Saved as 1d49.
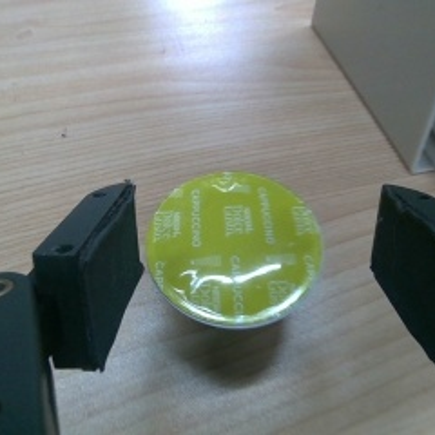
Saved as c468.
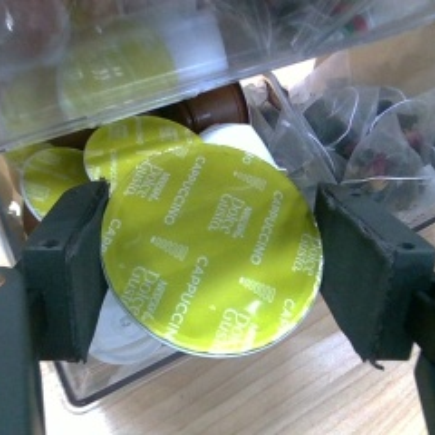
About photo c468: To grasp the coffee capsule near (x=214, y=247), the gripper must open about 5 cm.
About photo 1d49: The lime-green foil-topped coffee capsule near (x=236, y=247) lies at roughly 12 cm from the camera.
